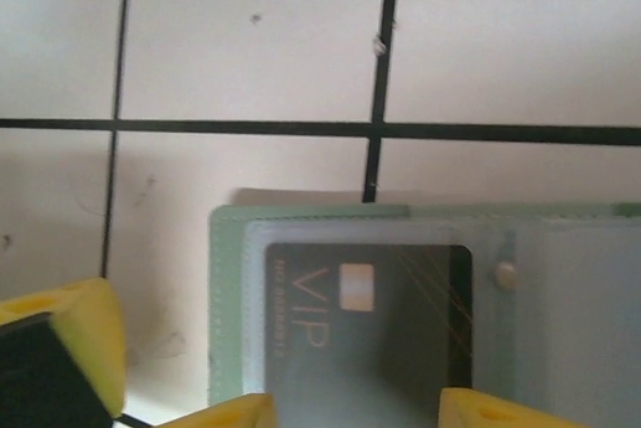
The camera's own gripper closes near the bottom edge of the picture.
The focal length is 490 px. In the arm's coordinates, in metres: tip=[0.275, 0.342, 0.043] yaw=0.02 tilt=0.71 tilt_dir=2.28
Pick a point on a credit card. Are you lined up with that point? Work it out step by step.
Credit card: at (371, 320)
Where the gripper would land if lowered straight down: (401, 391)
Offset right in the image ≈ -0.007 m
Offset up in the image ≈ 0.016 m
Image right, in the arm's axes = (cos(yaw), sin(yaw)) = (cos(0.02), sin(0.02)) = (1.000, 0.020)
Image up, in the arm's axes = (-sin(yaw), cos(yaw)) = (-0.020, 1.000)
Move = offset right × image right + offset up × image up = -0.007 × (1.000, 0.020) + 0.016 × (-0.020, 1.000) = (-0.007, 0.016) m
Target = tip + move = (0.275, 0.342) + (-0.007, 0.016) = (0.268, 0.358) m
Distance to move = √((-0.007)² + 0.016²) = 0.017 m
Lined up (within 0.02 m)? 0.017 < 0.02, so yes
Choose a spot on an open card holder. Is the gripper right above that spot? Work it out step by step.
Open card holder: at (228, 308)
Where the gripper would land if lowered straight down: (401, 391)
Offset right in the image ≈ -0.055 m
Offset up in the image ≈ 0.017 m
Image right, in the arm's axes = (cos(yaw), sin(yaw)) = (cos(0.02), sin(0.02)) = (1.000, 0.020)
Image up, in the arm's axes = (-sin(yaw), cos(yaw)) = (-0.020, 1.000)
Move = offset right × image right + offset up × image up = -0.055 × (1.000, 0.020) + 0.017 × (-0.020, 1.000) = (-0.055, 0.016) m
Target = tip + move = (0.275, 0.342) + (-0.055, 0.016) = (0.220, 0.358) m
Distance to move = √((-0.055)² + 0.016²) = 0.057 m
Lined up (within 0.02 m)? 0.057 ≥ 0.02, so no
